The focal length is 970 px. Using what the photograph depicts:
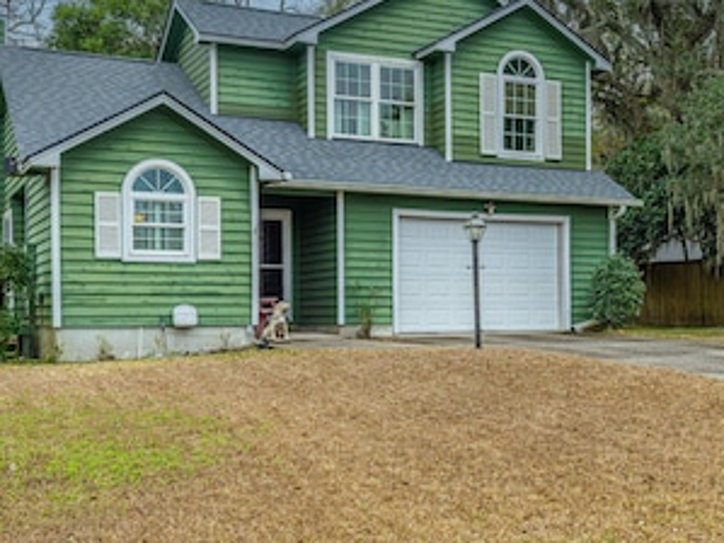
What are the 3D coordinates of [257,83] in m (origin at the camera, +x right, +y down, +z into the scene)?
(-1.75, -3.22, 17.26)

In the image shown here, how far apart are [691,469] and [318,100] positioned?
1190 cm

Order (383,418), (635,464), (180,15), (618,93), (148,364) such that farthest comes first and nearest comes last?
(618,93) → (180,15) → (148,364) → (383,418) → (635,464)

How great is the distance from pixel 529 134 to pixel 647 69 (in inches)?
264

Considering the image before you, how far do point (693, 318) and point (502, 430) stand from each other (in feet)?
50.2

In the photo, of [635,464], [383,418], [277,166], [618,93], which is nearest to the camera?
[635,464]

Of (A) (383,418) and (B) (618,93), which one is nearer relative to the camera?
(A) (383,418)

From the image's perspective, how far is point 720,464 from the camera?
249 inches

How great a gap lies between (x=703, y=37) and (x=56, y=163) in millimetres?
15360

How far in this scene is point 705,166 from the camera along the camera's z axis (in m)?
17.9

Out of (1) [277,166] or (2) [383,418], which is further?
(1) [277,166]

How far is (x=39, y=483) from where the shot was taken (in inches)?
247

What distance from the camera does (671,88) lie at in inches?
853

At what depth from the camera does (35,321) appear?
14072 mm

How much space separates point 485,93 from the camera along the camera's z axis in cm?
1758

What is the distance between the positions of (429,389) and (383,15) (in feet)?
33.1

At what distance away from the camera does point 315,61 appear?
16.9m

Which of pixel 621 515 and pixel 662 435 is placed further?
pixel 662 435

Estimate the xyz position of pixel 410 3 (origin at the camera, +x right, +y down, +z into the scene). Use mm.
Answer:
(901, -4769, 17623)

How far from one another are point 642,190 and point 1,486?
1736cm

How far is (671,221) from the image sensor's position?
1997 cm

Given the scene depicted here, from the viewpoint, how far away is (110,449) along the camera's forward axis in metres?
7.10

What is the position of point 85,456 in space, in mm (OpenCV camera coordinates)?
(-1888, 1287, 6911)
